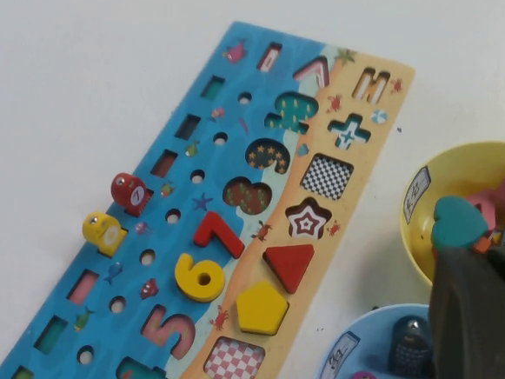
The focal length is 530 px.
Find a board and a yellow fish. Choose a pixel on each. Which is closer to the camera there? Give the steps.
Board: at (234, 74), depth ≈ 48.2 cm
Yellow fish: at (105, 231), depth ≈ 38.4 cm
Depths: 38.4 < 48.2
Answer: yellow fish
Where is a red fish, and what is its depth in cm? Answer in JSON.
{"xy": [131, 193], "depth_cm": 39.8}
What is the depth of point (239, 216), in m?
0.402
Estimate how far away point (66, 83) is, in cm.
50.9
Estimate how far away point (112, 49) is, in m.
0.524
